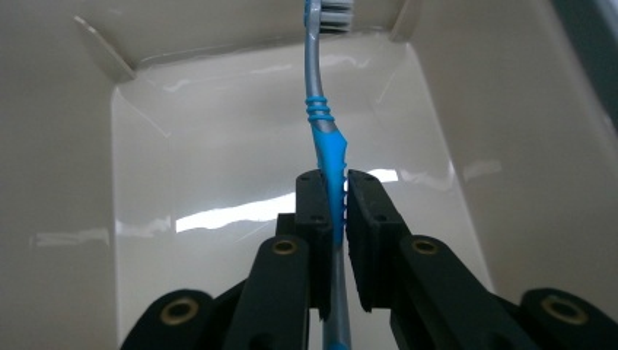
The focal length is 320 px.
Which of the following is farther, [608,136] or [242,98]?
[242,98]

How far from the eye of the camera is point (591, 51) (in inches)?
3.62

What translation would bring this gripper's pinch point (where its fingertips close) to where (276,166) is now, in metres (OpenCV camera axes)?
(-0.026, -0.010, 0.048)

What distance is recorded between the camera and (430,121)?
6.70 inches

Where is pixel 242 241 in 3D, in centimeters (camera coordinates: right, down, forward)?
(-3.1, 3.2, 15.0)

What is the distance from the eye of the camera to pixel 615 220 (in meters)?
0.092

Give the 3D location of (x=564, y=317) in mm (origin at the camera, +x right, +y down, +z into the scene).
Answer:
(43, 24, 52)

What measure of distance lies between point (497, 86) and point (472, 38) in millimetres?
26

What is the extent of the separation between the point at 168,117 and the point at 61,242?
0.249 feet

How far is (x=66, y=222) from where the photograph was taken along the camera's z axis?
0.124 metres

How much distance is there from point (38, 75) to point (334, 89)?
0.429ft

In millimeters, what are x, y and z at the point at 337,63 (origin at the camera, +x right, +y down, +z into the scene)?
(17, -62, 177)

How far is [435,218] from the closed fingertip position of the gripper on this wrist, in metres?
0.070

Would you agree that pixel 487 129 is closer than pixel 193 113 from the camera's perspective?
Yes

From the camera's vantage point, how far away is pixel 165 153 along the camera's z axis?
0.161m

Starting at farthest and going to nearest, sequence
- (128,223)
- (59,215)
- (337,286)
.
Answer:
(128,223) > (59,215) > (337,286)

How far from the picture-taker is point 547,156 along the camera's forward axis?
111 mm

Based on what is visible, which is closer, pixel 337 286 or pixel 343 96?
pixel 337 286

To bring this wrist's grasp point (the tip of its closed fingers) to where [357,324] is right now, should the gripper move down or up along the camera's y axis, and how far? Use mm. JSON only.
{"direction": "down", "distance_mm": 59}

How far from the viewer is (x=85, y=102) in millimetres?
148

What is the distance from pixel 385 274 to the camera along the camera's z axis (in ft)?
0.245

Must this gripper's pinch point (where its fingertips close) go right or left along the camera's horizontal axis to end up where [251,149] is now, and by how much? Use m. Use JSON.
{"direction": "left", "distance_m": 0.039}

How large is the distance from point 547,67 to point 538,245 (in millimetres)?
66

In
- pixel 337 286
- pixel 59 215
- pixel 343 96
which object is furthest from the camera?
pixel 343 96

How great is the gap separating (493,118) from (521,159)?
0.021m

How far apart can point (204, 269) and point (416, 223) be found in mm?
103

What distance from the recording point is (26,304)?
0.102 m
